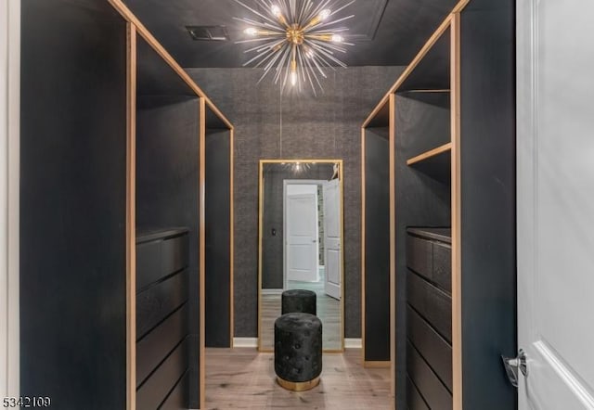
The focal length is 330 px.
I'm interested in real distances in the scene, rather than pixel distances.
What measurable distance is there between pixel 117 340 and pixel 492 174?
1471mm

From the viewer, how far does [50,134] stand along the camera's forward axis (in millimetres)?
906

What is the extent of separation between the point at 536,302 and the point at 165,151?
6.40 feet

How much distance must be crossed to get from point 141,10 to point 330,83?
1738 mm

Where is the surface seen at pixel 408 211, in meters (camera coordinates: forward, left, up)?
(2.04, -0.70, -0.04)

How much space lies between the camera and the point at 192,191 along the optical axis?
2.12m

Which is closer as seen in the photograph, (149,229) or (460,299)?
(460,299)

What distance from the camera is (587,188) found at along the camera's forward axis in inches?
25.0

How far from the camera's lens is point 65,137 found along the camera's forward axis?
3.13 feet

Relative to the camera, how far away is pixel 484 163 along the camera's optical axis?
3.81ft

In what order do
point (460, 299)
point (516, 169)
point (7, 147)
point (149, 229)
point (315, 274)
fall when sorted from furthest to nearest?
point (315, 274) → point (149, 229) → point (460, 299) → point (516, 169) → point (7, 147)

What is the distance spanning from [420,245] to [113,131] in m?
1.50

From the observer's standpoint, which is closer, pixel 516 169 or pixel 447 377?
pixel 516 169

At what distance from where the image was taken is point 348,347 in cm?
321

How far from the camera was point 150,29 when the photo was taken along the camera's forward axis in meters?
2.65

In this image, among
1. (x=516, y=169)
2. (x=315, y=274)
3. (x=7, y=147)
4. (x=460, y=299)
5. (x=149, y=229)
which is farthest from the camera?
(x=315, y=274)

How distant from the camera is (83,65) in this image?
101 centimetres

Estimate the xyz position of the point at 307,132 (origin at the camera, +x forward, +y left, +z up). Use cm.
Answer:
(329, -11, 73)

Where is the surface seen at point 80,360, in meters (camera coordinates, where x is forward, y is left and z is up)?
(1.01, 0.67, -0.48)

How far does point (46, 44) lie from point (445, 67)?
1.60 metres

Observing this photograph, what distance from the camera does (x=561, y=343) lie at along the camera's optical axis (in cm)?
73

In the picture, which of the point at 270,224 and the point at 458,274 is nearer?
the point at 458,274

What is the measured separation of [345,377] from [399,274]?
48.7 inches
